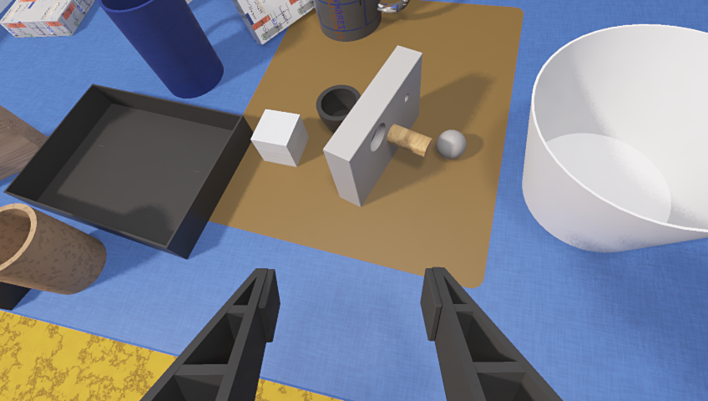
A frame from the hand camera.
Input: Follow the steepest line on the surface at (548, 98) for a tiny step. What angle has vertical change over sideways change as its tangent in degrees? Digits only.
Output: 78
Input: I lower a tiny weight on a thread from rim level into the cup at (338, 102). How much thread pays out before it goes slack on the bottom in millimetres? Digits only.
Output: 27
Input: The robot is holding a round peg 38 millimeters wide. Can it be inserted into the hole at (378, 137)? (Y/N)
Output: N
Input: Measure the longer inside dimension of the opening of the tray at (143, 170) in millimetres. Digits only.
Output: 200
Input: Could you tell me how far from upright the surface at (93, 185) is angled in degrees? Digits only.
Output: 90
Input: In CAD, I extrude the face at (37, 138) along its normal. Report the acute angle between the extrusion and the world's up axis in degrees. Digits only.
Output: 90
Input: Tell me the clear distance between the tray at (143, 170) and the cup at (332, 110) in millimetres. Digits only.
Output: 76
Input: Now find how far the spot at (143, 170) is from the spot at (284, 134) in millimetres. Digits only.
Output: 172
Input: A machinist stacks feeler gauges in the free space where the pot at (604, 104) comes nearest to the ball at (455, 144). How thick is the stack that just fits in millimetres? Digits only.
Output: 51
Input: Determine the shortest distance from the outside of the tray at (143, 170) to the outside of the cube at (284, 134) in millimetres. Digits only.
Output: 24
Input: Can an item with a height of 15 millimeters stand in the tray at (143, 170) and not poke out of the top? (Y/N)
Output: Y
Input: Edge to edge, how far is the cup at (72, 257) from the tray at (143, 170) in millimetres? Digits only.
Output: 8
